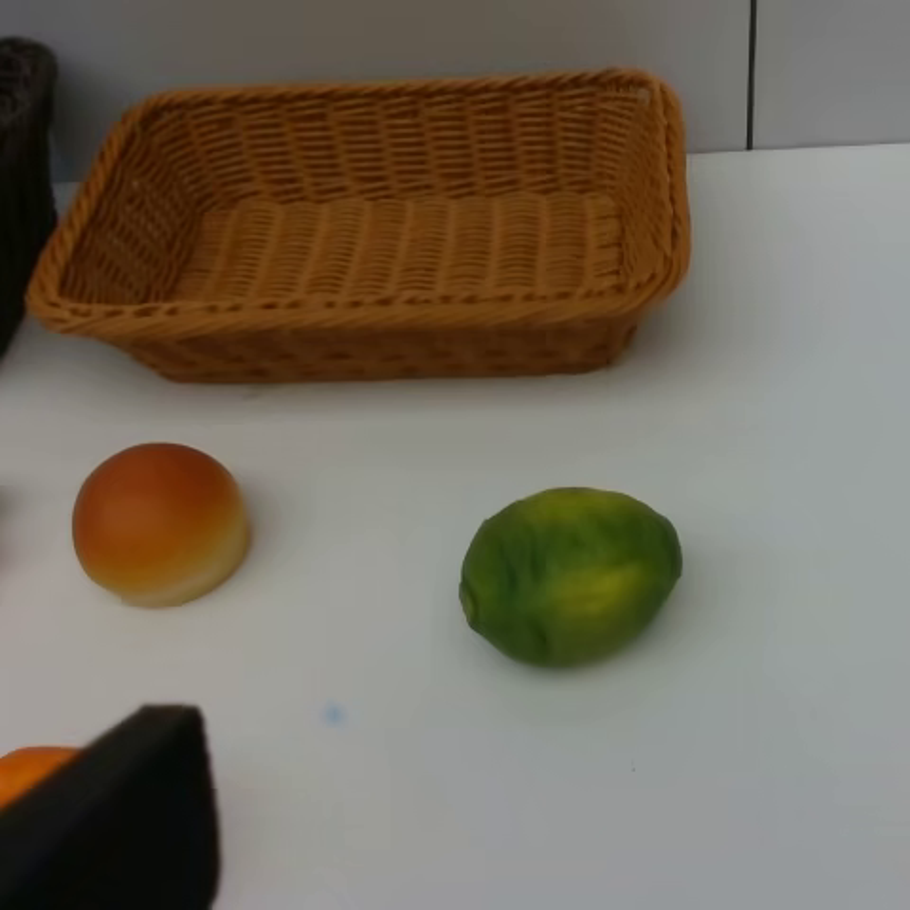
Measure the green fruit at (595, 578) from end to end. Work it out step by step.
Real size ≈ 8.1 cm
Endpoints: (461, 578), (679, 578)
Size in the image = 679 − 461 = 218 px
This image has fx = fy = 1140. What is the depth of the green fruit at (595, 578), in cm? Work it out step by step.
Distance = focal length × real size / size in the image = 1140 × 8.1 / 218 = 42.4 cm
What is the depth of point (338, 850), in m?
0.394
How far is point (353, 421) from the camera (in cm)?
53.7
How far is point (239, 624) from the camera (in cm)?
46.1
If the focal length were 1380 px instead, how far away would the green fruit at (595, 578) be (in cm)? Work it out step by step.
Distance = focal length × real size / size in the image = 1380 × 8.1 / 218 = 51.3 cm
